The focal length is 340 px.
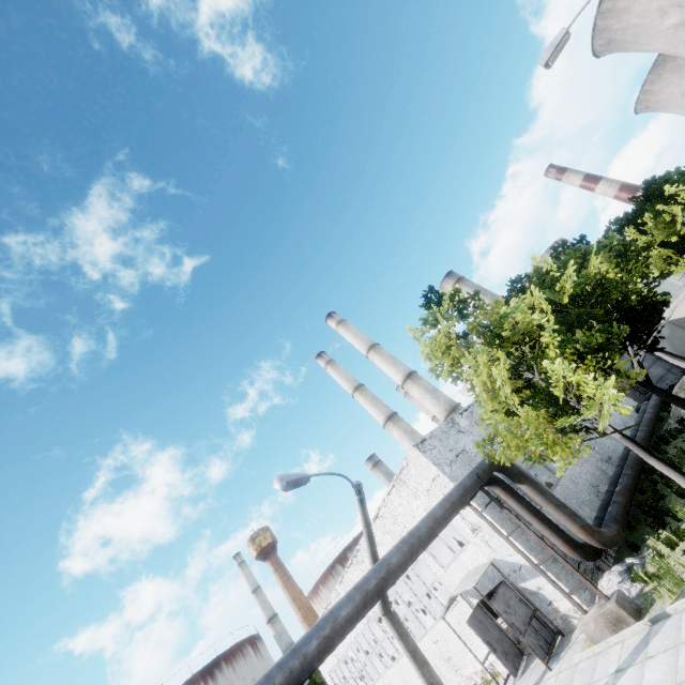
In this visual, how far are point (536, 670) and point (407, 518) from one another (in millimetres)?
6650

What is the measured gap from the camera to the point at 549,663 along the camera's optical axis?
11.7 m

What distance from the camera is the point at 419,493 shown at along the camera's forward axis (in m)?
15.8

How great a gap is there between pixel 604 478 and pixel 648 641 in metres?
10.1

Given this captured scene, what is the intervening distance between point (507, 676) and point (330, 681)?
2148 centimetres

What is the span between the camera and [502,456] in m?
10.8

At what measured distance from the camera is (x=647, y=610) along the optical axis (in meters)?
9.16

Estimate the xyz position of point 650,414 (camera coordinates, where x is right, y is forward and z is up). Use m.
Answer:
(16.83, 18.73, -3.95)

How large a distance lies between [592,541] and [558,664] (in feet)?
13.5

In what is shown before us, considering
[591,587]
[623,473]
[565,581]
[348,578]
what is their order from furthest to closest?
[348,578]
[623,473]
[565,581]
[591,587]

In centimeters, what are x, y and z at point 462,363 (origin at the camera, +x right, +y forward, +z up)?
(410, 1166, -71)

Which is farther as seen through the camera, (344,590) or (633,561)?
(344,590)

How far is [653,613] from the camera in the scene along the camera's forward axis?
8.84m

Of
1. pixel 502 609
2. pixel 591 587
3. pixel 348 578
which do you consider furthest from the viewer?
pixel 348 578

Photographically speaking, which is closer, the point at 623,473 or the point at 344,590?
the point at 623,473

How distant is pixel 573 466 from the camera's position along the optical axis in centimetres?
1700

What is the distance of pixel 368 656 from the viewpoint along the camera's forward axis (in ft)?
73.3

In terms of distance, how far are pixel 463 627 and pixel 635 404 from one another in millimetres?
19070

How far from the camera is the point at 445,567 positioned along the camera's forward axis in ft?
51.5

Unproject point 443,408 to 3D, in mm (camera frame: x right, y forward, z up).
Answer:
(10871, 36812, -7075)

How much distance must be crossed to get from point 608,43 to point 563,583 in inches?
4223

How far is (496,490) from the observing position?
13.4 metres

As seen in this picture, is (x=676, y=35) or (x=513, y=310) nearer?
(x=513, y=310)
